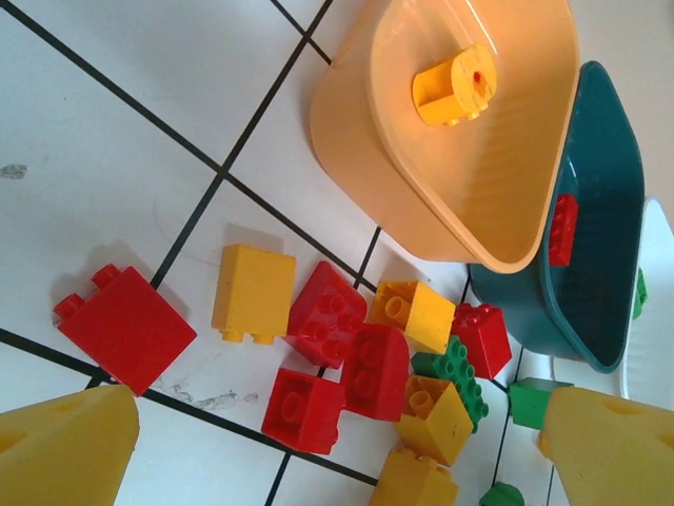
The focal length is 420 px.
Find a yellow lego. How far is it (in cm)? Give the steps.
Position in the image: (254, 295)
Edges: (248, 332), (261, 249)
Size in the image = sqrt((261 - 248)^2 + (332 - 249)^2) = 84 px
Physical size ≈ 3.8 cm
Depth = focal length * physical size / size in the image = 420 * 3.8 / 84 = 19.0 cm
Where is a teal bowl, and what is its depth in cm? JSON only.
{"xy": [543, 295], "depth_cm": 26.6}
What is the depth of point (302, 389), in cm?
19.1
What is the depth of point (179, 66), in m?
0.187
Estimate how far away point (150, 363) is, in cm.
15.6
